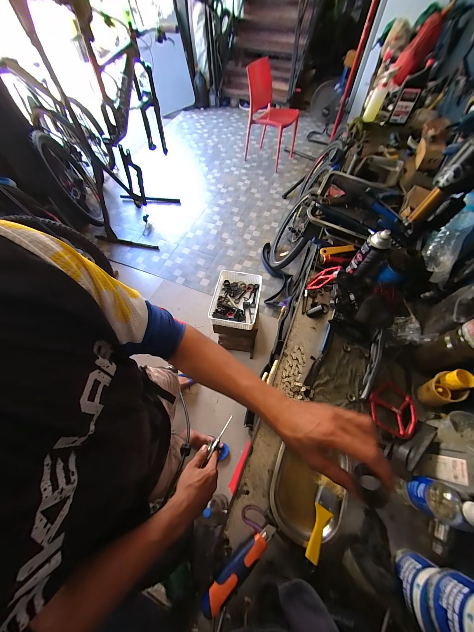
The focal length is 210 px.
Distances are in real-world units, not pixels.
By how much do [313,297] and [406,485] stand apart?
1.678ft

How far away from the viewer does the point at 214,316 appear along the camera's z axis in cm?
111.3

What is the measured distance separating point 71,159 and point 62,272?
260.5 centimetres

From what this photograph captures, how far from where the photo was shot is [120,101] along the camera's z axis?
1507 mm

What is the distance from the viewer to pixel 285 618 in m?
0.33

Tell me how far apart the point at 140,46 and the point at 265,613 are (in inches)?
116.60

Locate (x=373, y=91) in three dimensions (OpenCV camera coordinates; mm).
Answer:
(844, -1392, 1295)

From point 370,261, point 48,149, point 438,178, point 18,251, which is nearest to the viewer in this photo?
point 18,251

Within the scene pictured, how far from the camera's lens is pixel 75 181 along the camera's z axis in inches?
79.87

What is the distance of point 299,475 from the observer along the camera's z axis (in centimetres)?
48.5

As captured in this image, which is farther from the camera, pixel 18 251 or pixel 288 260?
pixel 288 260

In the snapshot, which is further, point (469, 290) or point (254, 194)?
point (254, 194)

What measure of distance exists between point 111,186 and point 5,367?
110.43 inches

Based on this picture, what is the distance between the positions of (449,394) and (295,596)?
1.619 feet

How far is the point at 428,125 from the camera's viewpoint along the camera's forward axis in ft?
3.24

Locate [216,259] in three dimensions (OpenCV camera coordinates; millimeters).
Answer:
(-195, -524, 1950)

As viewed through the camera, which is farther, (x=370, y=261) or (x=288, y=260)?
(x=288, y=260)

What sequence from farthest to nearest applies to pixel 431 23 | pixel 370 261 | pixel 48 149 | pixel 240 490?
pixel 48 149 > pixel 431 23 > pixel 370 261 > pixel 240 490

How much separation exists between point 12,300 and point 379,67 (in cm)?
276.9

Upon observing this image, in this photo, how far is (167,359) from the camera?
0.40m

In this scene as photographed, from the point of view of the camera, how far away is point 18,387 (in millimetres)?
166

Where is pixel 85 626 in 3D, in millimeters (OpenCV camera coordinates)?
(-198, 405, 272)

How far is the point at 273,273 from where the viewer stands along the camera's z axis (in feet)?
5.99
